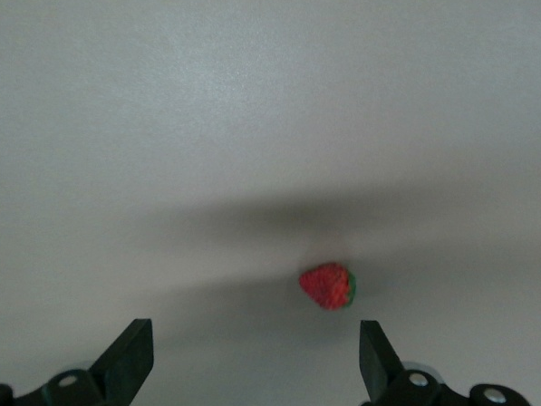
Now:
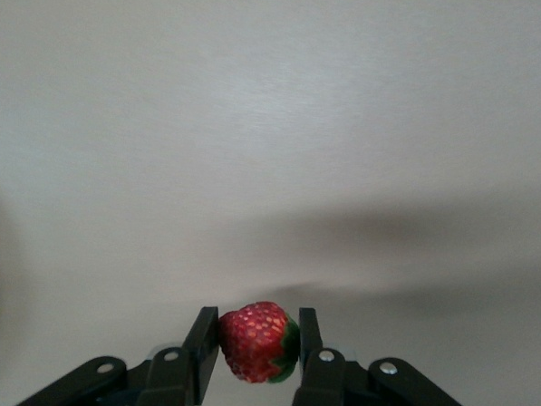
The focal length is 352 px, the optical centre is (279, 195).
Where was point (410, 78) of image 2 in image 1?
[345, 86]
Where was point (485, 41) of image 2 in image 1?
[400, 63]
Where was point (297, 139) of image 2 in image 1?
[254, 127]
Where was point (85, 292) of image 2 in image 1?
[43, 259]
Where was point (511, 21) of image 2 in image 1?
[419, 51]
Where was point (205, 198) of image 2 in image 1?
[169, 174]
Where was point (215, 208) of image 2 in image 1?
[178, 183]
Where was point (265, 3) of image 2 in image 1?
[232, 8]
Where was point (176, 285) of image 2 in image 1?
[138, 251]
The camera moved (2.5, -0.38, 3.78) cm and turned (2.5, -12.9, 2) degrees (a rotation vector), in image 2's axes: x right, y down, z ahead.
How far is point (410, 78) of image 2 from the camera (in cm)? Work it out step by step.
In image 1: (345, 86)
Lens distortion: small
With the camera's turn undone = (345, 86) rotated by (-2.5, 12.9, -2) degrees = (427, 92)
Parallax in x = 427 − 410 = 17 px
Pixels from centre = 427 − 279 = 148 px
Depth = (focal length × move right − pixels from centre × move ahead) / parallax = (352 × 2.5 − 148 × 3.78) / 17 = (880 − 559.44) / 17 = 320.56 / 17 = 18.9 cm
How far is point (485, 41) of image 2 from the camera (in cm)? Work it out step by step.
In image 1: (400, 63)
Lens distortion: small
With the camera's turn undone = (400, 63) rotated by (-2.5, 12.9, -2) degrees = (490, 61)
Parallax in y = 61 − 41 = 20 px
Pixels from centre = 61 − 195 = -134 px
Depth = (focal length × move down − pixels from centre × move ahead) / parallax = (352 × (-0.38) − (-134) × 3.78) / 20 = (-133.76 − (-506.52)) / 20 = 372.76 / 20 = 18.6 cm
